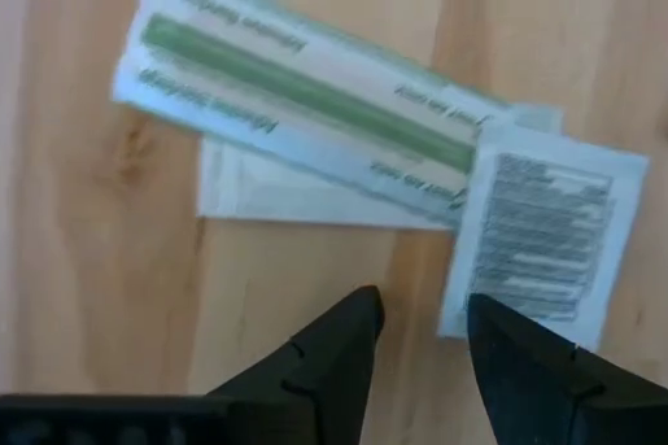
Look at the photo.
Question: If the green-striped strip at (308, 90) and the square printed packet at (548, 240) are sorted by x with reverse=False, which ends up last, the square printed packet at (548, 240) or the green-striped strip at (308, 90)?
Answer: The square printed packet

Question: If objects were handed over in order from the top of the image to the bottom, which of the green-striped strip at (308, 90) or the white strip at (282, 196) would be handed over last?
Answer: The white strip

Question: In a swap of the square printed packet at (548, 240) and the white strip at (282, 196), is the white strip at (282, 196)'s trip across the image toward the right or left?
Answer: Right

